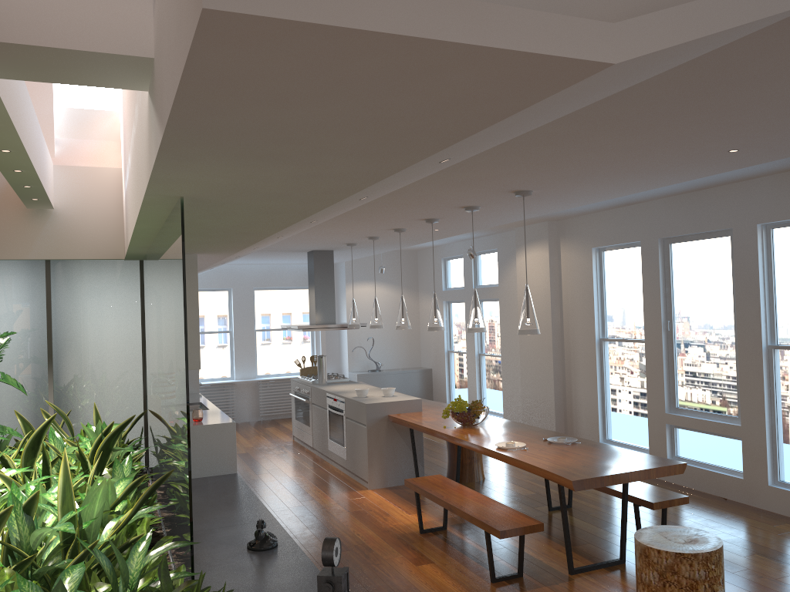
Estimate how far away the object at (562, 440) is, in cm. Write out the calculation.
Edges: (546, 438), (577, 441)
Actual size: about 23.6 cm
Size in pixels = sqrt((577 - 546)^2 + (441 - 438)^2) = 31 px
Focal length: about 680 px
Depth = focal length * actual size / size in pixels = 680 * 23.6 / 31 = 517.7 cm
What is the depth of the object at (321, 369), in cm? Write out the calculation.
Edges: (321, 354), (322, 384)
Actual size: about 36.7 cm
Size in pixels = sqrt((322 - 321)^2 + (384 - 354)^2) = 30 px
Depth = focal length * actual size / size in pixels = 680 * 36.7 / 30 = 831.9 cm
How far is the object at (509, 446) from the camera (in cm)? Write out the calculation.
Edges: (496, 446), (526, 445)
Actual size: about 22.1 cm
Size in pixels = sqrt((526 - 496)^2 + (446 - 445)^2) = 30 px
Depth = focal length * actual size / size in pixels = 680 * 22.1 / 30 = 500.9 cm
